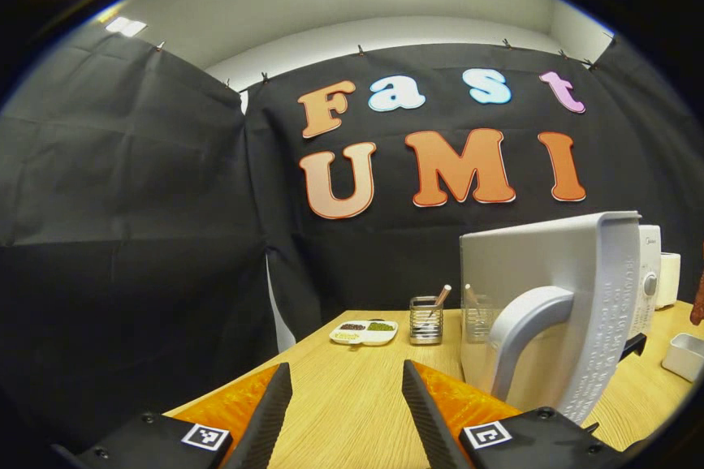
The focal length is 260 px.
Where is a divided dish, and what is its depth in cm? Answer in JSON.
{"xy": [364, 332], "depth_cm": 63.7}
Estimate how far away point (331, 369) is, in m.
0.456
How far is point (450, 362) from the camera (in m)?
0.438
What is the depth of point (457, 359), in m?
0.442
